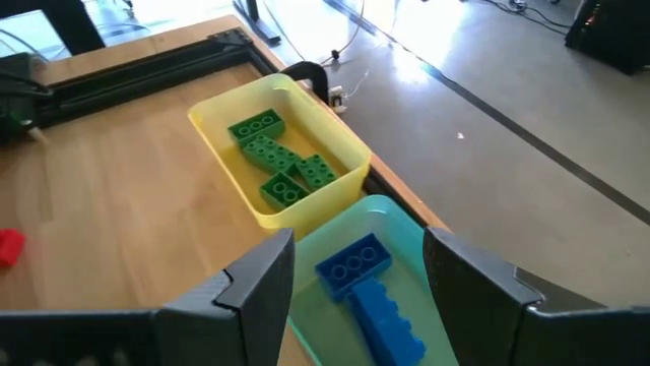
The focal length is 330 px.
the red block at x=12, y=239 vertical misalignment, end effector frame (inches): 4 down
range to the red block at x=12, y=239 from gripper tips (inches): 16
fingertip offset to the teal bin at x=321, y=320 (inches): 1 left, 6 down, 5 forward
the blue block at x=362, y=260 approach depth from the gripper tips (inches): 6
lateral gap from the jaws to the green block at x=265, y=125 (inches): 4 left
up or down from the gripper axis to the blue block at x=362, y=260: down
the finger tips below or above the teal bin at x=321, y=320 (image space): above
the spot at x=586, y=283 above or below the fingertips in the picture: below
